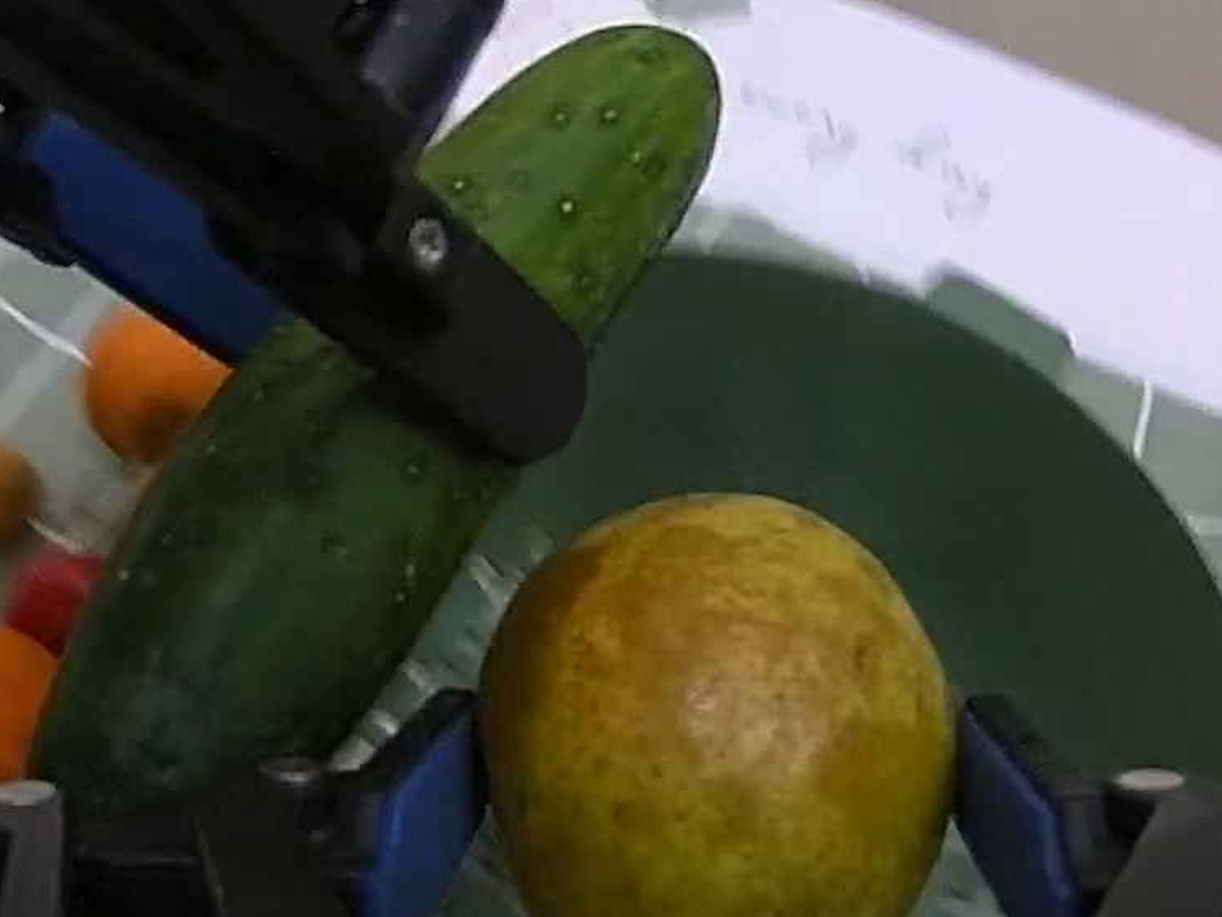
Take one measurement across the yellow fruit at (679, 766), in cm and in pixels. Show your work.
Physical size ≈ 4.7 cm
Endpoints: (493, 796), (951, 723)
Size in the image = √((951 − 493)² + (796 − 723)²) = 464 px
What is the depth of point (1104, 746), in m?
0.214
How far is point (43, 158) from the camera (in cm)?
13.7
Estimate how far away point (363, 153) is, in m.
0.085
